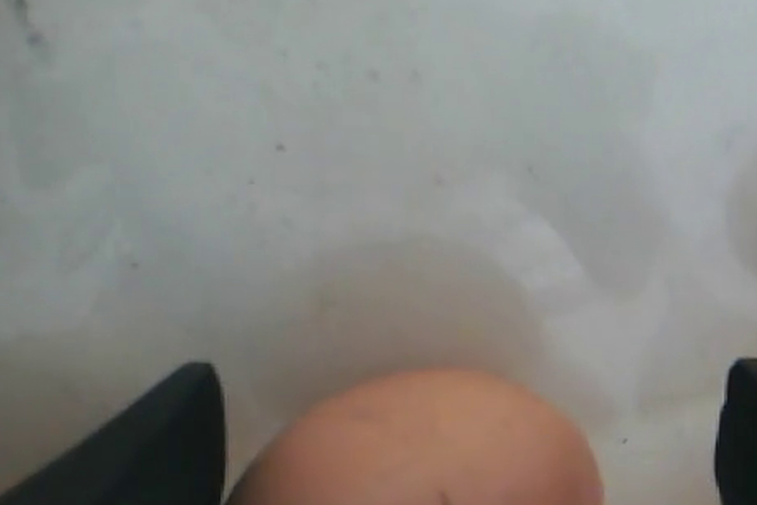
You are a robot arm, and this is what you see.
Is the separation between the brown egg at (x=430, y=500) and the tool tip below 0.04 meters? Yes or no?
Yes

